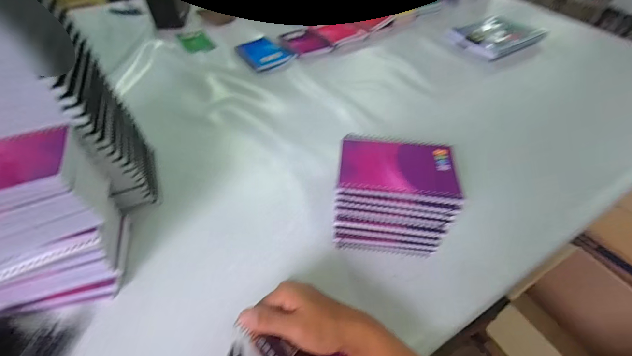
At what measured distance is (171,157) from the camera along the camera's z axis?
18.11 inches

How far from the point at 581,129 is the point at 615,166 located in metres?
0.087

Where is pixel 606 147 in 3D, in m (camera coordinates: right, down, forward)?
(0.533, -0.055, 0.521)

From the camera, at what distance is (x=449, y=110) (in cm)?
60.7

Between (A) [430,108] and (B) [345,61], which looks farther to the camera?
(B) [345,61]

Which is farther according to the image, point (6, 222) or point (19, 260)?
point (19, 260)

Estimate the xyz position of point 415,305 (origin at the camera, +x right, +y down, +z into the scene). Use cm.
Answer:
(11.5, 14.6, 32.6)

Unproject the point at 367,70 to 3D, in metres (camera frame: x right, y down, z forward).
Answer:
(0.122, -0.252, 0.666)

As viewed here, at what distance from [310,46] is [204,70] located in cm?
27.1

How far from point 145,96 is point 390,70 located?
51.6 centimetres

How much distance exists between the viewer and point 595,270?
741mm

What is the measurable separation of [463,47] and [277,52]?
469 millimetres

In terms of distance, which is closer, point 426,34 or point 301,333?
point 301,333

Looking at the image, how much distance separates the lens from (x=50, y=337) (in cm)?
29.8

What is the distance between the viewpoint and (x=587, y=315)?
811 mm

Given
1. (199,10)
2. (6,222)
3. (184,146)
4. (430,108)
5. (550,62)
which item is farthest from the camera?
(199,10)

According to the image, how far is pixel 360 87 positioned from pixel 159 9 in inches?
24.69

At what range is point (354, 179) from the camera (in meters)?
0.305

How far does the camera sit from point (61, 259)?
11.38 inches

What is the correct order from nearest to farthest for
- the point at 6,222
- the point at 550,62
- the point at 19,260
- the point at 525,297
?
the point at 6,222, the point at 19,260, the point at 550,62, the point at 525,297

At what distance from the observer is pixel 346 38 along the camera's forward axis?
2.450ft

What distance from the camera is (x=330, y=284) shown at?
0.350 metres

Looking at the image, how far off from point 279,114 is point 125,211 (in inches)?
12.60
